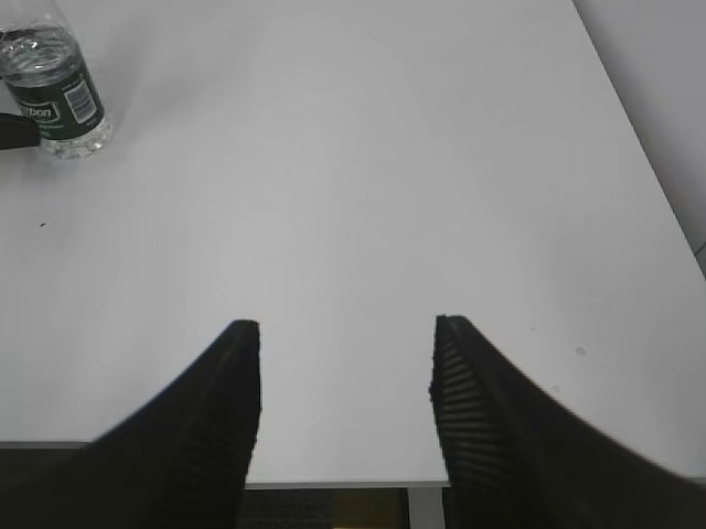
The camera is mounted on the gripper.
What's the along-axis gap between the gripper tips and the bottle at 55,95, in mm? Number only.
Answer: 349
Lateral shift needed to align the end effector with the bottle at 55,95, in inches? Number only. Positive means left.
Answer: +8.9
